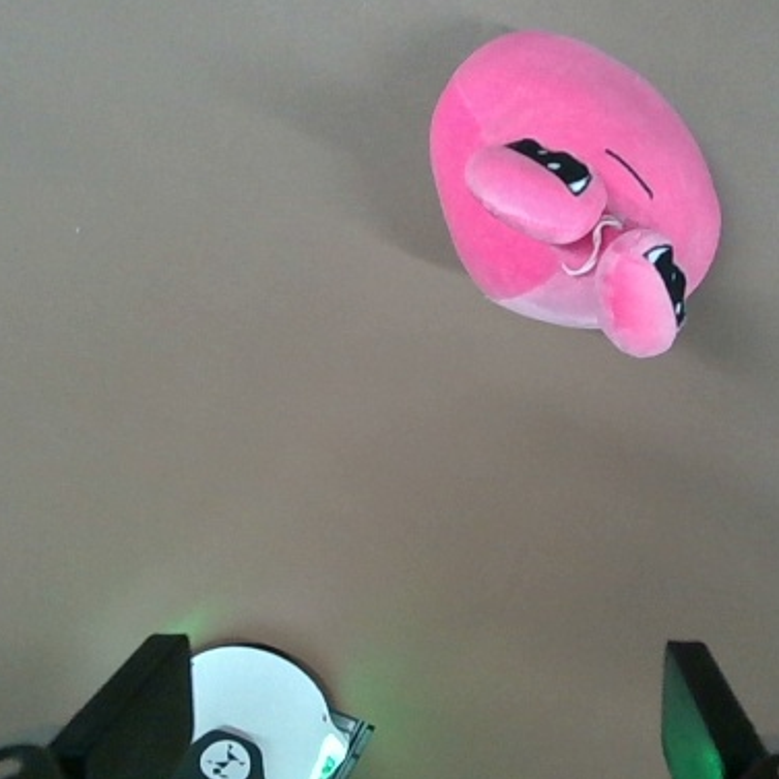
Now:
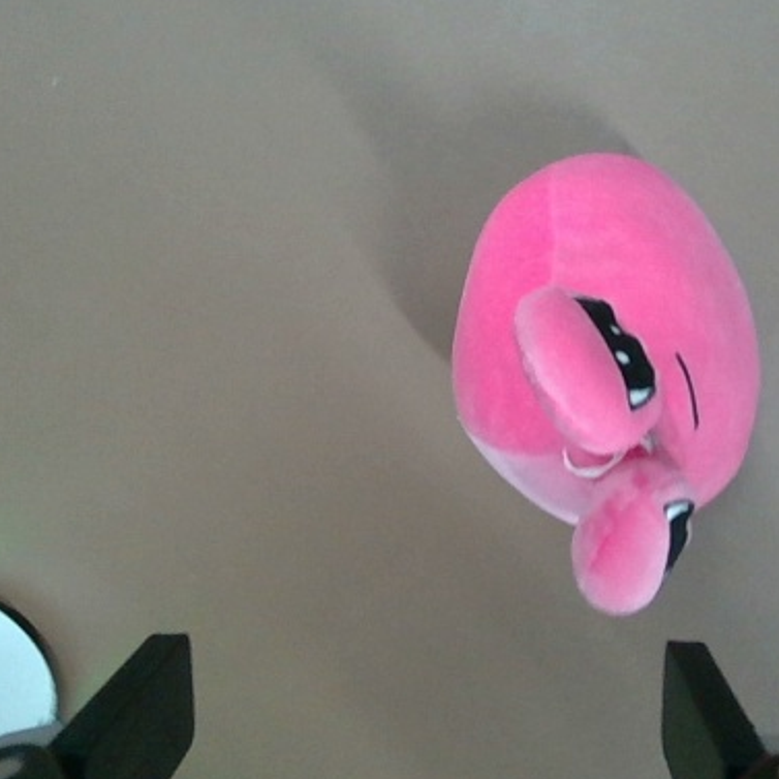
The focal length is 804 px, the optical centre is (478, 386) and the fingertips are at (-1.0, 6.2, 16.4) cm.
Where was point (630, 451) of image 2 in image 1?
[603, 233]
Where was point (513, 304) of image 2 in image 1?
[464, 176]
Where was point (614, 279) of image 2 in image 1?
[532, 122]
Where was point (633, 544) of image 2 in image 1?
[634, 292]
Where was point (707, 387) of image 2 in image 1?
[646, 164]
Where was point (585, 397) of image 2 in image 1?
[536, 202]
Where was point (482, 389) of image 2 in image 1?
[485, 258]
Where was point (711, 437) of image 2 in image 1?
[671, 198]
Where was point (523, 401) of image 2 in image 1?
[514, 243]
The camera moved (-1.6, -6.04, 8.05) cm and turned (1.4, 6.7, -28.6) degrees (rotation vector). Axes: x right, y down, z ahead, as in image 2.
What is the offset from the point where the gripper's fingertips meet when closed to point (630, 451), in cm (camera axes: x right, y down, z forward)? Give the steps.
Match in image 1: (603, 233)
Lens distortion: small
Without the rotation = (603, 233) rotated by (-1.4, -6.7, 28.6) degrees = (563, 309)
Shift in y = 309 - 451 = -142 px
Pixels from centre = 309 - 386 = -77 px
Depth = (focal length * move down - pixels from centre * move ahead) / shift = (804 * (-6.04) - (-77) * 8.05) / (-142) = (-4856.16 - (-619.85)) / (-142) = -4236.31 / (-142) = 29.8 cm
Right of the camera = (x - centre x) * depth / focal length = (630 - 478) * 29.8 / 804 = 5.6 cm
Down from the camera = (y - centre y) * depth / focal length = (451 - 386) * 29.8 / 804 = 2.4 cm
From the fingertips = (right, down, depth) - fingertips = (5.6, 2.4, 29.8) - (-1.0, 6.2, 16.4) = (6.6, -3.8, 13.4) cm
Between the fingers? no
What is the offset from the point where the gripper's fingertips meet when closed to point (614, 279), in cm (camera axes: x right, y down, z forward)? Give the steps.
Match in image 1: (532, 122)
Lens distortion: small
Without the rotation = (532, 122) rotated by (-1.4, -6.7, 28.6) degrees = (555, 180)
Shift in y = 180 - 279 = -99 px
Pixels from centre = 180 - 386 = -206 px
Depth = (focal length * move down - pixels from centre * move ahead) / shift = (804 * (-6.04) - (-206) * 8.05) / (-99) = (-4856.16 - (-1658.3)) / (-99) = -3197.86 / (-99) = 32.3 cm
Right of the camera = (x - centre x) * depth / focal length = (614 - 478) * 32.3 / 804 = 5.5 cm
Down from the camera = (y - centre y) * depth / focal length = (279 - 386) * 32.3 / 804 = -4.3 cm
From the fingertips = (right, down, depth) - fingertips = (5.5, -4.3, 32.3) - (-1.0, 6.2, 16.4) = (6.5, -10.5, 15.9) cm
Between the fingers? no
